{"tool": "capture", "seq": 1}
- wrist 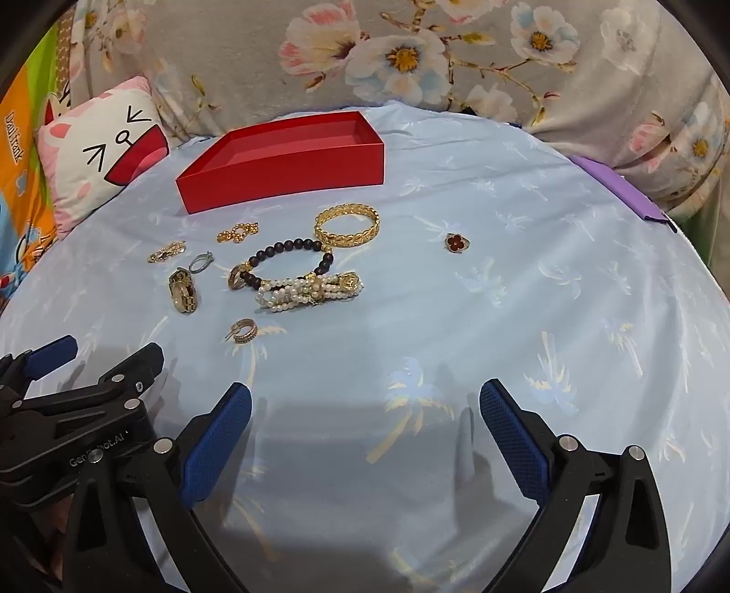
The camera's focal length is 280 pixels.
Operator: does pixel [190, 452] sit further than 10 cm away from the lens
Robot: Nope.
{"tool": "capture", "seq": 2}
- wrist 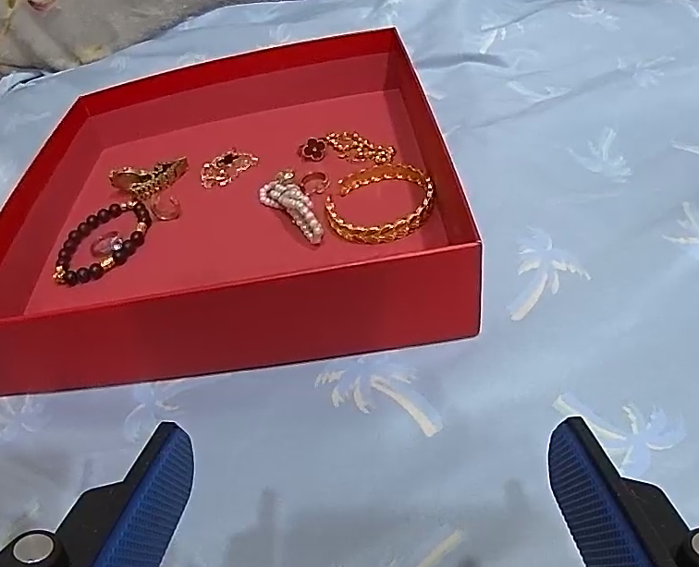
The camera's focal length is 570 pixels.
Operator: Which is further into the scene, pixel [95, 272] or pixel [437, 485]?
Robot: The more distant is pixel [95, 272].
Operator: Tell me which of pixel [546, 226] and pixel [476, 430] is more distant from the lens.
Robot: The more distant is pixel [546, 226].
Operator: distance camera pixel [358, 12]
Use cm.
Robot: I'd say 44.8 cm.
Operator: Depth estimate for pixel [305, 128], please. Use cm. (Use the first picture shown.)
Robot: Roughly 40.6 cm.
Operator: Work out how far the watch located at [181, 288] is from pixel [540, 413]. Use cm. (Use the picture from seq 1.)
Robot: Estimated: 24.0 cm.
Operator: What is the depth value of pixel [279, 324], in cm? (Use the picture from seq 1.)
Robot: About 16.8 cm.
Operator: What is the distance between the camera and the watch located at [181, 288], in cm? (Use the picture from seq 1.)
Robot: Somewhere near 17.2 cm.
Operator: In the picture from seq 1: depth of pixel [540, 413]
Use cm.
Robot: It's roughly 12.1 cm from the lens.
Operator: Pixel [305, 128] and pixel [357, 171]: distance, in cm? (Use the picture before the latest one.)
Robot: About 22.0 cm apart.
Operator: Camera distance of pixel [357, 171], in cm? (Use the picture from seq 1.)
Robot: The camera is 28.3 cm from pixel [357, 171].
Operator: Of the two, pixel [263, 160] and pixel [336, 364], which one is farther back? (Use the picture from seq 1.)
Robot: Pixel [263, 160] is the farther one.
